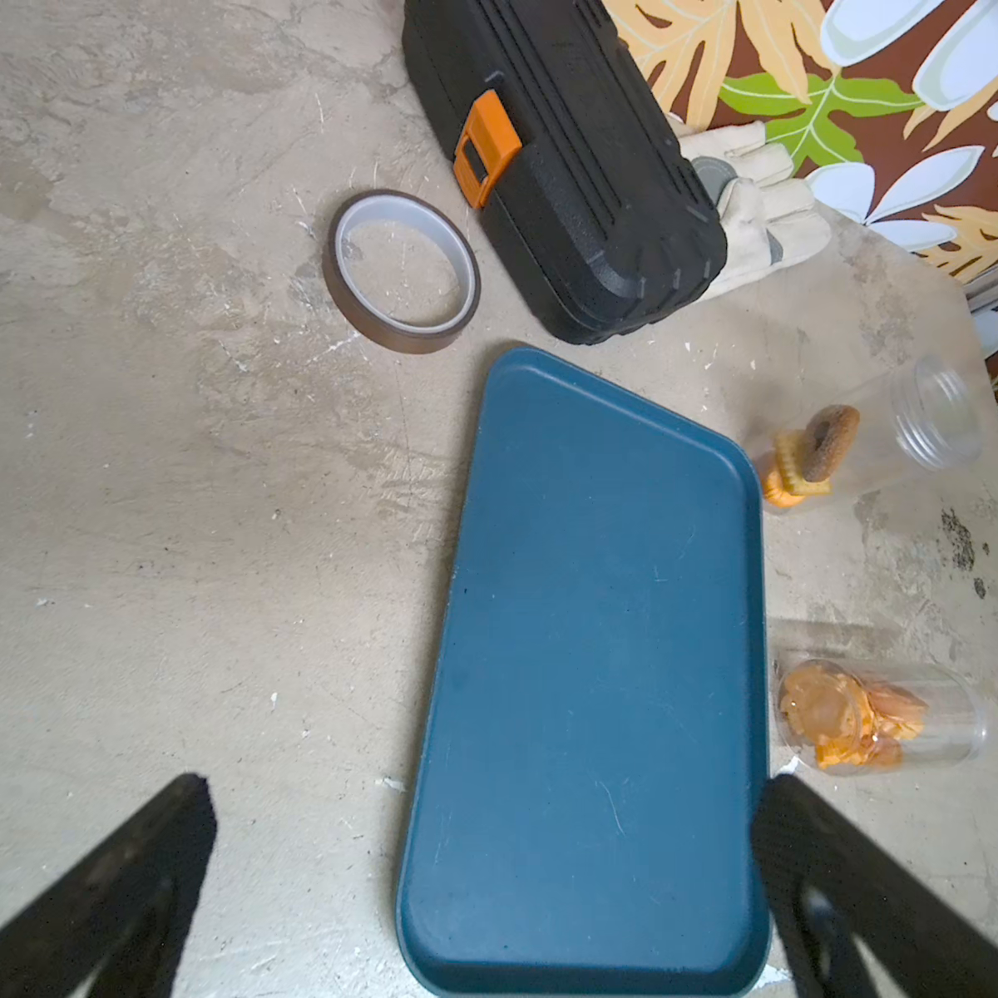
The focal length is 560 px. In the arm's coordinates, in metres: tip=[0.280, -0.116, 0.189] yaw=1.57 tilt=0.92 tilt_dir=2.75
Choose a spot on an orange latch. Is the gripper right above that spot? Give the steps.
Orange latch: at (486, 146)
Going straight down, the gripper lands at: (306, 753)
Gap right in the picture ≈ 0.062 m
Gap up in the picture ≈ 0.309 m
Picture right, in the arm's axes = (cos(yaw), sin(yaw)) = (cos(1.57), sin(1.57)) = (0.001, 1.000)
Picture up, in the arm's axes = (-sin(yaw), cos(yaw)) = (-1.000, 0.001)
Move = gap right * picture right + gap up * picture up = 0.062 * (0.001, 1.000) + 0.309 * (-1.000, 0.001) = (-0.309, 0.062) m
New position = tip + move = (0.280, -0.116) + (-0.309, 0.062) = (-0.029, -0.054) m
Length of the move = sqrt((-0.309)^2 + 0.062^2) = 0.315 m
Lined up (within 0.02 m)? 0.315 >= 0.02, so no
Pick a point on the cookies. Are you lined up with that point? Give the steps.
Cookies: at (811, 466)
Going straight down, the gripper lands at: (306, 753)
Gap right in the picture ≈ 0.302 m
Gap up in the picture ≈ 0.159 m
Picture right, in the arm's axes = (cos(yaw), sin(yaw)) = (cos(1.57), sin(1.57)) = (0.001, 1.000)
Picture up, in the arm's axes = (-sin(yaw), cos(yaw)) = (-1.000, 0.001)
Move = gap right * picture right + gap up * picture up = 0.302 * (0.001, 1.000) + 0.159 * (-1.000, 0.001) = (-0.159, 0.302) m
New position = tip + move = (0.280, -0.116) + (-0.159, 0.302) = (0.121, 0.186) m
Length of the move = sqrt((-0.159)^2 + 0.302^2) = 0.341 m
Lined up (within 0.02 m)? 0.341 >= 0.02, so no
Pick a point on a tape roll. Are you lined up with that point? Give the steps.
Tape roll: at (373, 314)
Going straight down, the gripper lands at: (306, 753)
Gap right in the picture ≈ 0.011 m
Gap up in the picture ≈ 0.203 m
Picture right, in the arm's axes = (cos(yaw), sin(yaw)) = (cos(1.57), sin(1.57)) = (0.001, 1.000)
Picture up, in the arm's axes = (-sin(yaw), cos(yaw)) = (-1.000, 0.001)
Move = gap right * picture right + gap up * picture up = 0.011 * (0.001, 1.000) + 0.203 * (-1.000, 0.001) = (-0.203, 0.011) m
New position = tip + move = (0.280, -0.116) + (-0.203, 0.011) = (0.077, -0.105) m
Length of the move = sqrt((-0.203)^2 + 0.011^2) = 0.203 m
Lined up (within 0.02 m)? 0.203 >= 0.02, so no
